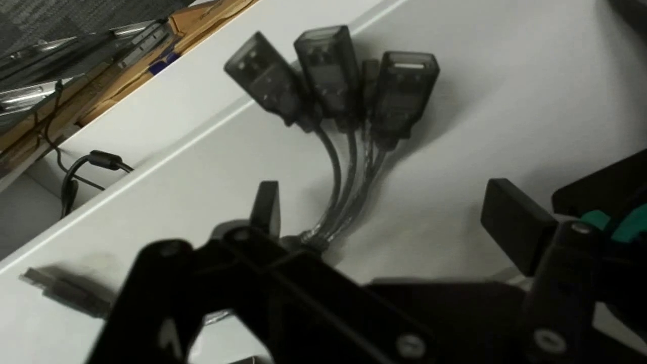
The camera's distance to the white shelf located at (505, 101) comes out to 174 mm.
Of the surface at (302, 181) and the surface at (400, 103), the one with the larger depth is the surface at (302, 181).
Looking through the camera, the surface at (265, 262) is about 99 mm away.
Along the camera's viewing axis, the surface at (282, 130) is 166 mm out.
